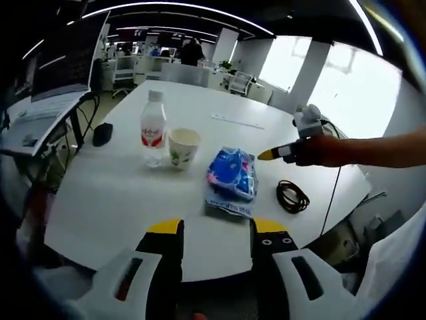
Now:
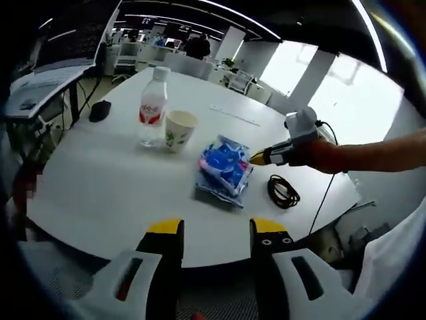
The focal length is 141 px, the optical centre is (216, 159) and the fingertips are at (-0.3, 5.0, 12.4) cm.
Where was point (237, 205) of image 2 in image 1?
[246, 217]
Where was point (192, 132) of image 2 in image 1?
[196, 149]
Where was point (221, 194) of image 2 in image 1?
[230, 208]
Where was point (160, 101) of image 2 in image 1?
[160, 123]
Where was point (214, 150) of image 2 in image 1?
[220, 161]
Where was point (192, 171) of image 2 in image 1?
[200, 188]
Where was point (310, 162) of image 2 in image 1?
[317, 160]
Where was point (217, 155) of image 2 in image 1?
[224, 166]
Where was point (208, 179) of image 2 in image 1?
[216, 194]
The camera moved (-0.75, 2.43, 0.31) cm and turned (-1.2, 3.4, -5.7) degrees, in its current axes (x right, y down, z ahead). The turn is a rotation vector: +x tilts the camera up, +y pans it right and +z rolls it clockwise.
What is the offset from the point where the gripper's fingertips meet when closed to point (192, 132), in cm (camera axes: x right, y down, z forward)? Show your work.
Match in image 1: (196, 149)
Lens distortion: small
With the camera's turn undone = (196, 149) rotated by (1.2, -3.4, 5.7) degrees = (189, 144)
Shift in y = 144 - 132 = 12 px
Pixels from centre = 144 - 159 = -15 px
Depth = (focal length · move down - pixels from centre · move ahead) / shift = (141 · 2.43 - (-15) · 0.31) / 12 = (342.63 - (-4.65)) / 12 = 347.28 / 12 = 28.9 cm
Right of the camera ≈ -5.1 cm
Down from the camera ≈ -5.6 cm
Offset = (right, down, depth) - fingertips = (-5.1, -5.6, 28.9) - (-0.3, 5.0, 12.4) = (-4.8, -10.6, 16.5) cm
Is that point where the fingertips would close? no
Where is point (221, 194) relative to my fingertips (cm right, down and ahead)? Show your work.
Match in image 1: (230, 208)
Lens distortion: too large to triangulate
Estimated depth ≈ 26.0 cm
Right of the camera = (x - centre x) · depth / focal length = (221 - 216) · 26.0 / 141 = 0.9 cm
Down from the camera = (y - centre y) · depth / focal length = (194 - 159) · 26.0 / 141 = 6.5 cm
Offset = (right, down, depth) - fingertips = (0.9, 6.5, 26.0) - (-0.3, 5.0, 12.4) = (1.2, 1.5, 13.6) cm
Is that point where the fingertips would close? no
